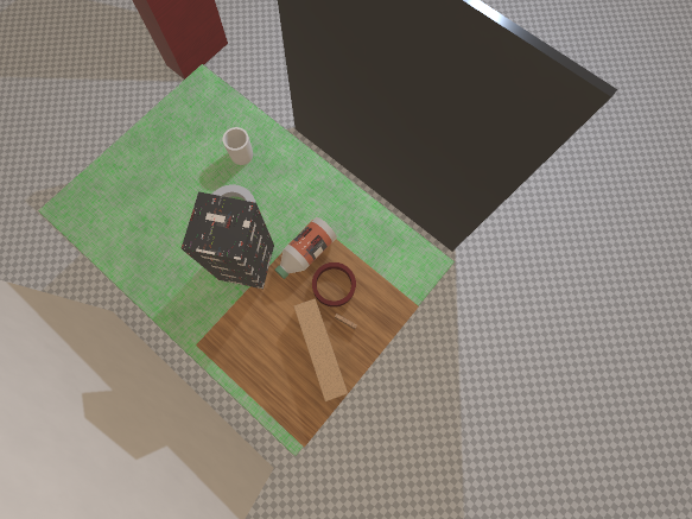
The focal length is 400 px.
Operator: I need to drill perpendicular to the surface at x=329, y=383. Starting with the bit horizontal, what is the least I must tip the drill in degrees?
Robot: 90 degrees
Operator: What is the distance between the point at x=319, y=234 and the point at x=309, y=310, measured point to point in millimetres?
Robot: 161 mm
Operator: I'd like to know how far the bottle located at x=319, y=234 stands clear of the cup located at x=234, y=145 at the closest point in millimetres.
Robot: 222 mm
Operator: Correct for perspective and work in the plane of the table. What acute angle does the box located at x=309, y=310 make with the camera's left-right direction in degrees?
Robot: 70 degrees
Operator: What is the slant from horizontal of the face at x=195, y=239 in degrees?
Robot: 0 degrees
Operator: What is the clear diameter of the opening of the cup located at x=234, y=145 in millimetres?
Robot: 49 mm
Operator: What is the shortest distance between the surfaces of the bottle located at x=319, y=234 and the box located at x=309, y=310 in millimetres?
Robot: 65 mm
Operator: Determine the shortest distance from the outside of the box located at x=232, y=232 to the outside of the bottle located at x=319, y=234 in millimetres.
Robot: 20 mm
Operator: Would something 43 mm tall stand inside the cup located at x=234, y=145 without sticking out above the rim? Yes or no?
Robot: Yes
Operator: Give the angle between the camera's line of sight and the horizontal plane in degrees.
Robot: 74 degrees
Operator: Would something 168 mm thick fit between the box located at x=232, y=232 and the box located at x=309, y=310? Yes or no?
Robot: No
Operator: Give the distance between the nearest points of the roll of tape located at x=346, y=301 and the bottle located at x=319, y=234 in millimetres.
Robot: 18 mm
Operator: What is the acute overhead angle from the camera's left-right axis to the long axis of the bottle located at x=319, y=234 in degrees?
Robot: 47 degrees
